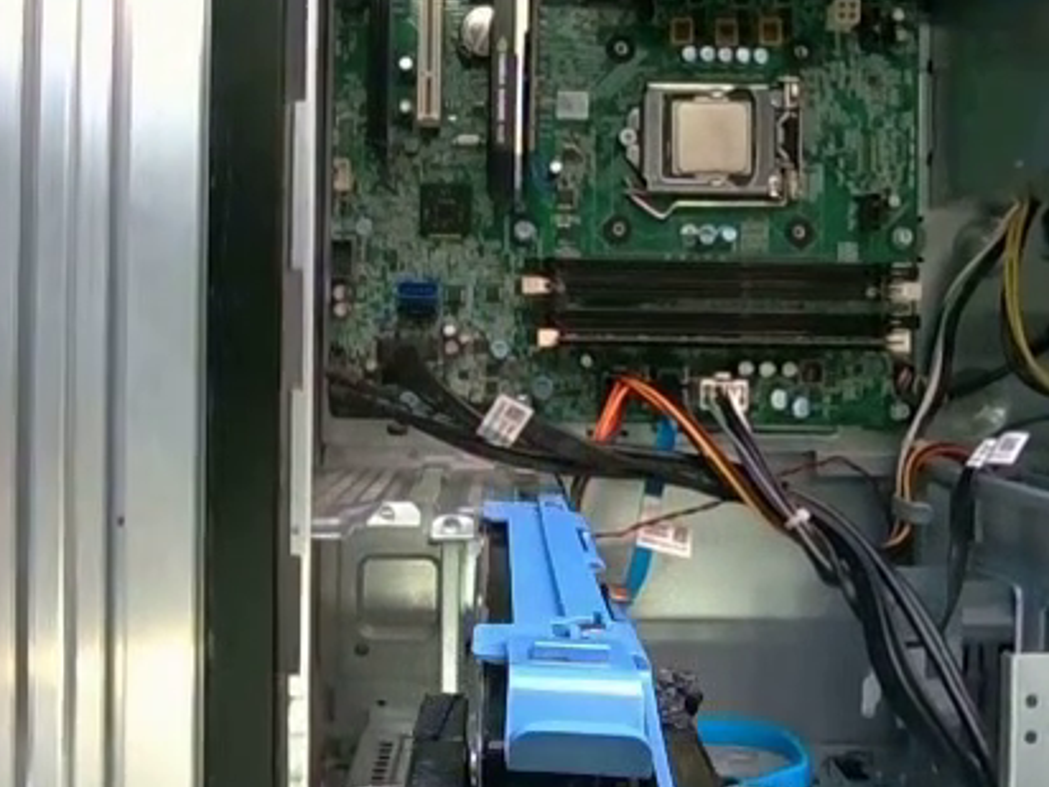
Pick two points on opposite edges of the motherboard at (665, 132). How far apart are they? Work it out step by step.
Physical span ≈ 24.2 cm
Endpoints: (332, 128), (917, 136)
Span in pixels = √((917 - 332)² + (136 - 128)²) = 585 px
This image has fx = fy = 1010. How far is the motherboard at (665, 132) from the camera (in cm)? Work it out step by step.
Distance = focal length × physical span / span in pixels = 1010 × 24.2 / 585 = 41.8 cm
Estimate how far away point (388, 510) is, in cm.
27.9
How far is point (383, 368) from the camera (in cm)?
41.1
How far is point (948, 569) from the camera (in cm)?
36.6
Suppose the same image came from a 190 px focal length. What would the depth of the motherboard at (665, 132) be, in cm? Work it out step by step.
Distance = focal length × physical span / span in pixels = 190 × 24.2 / 585 = 7.9 cm
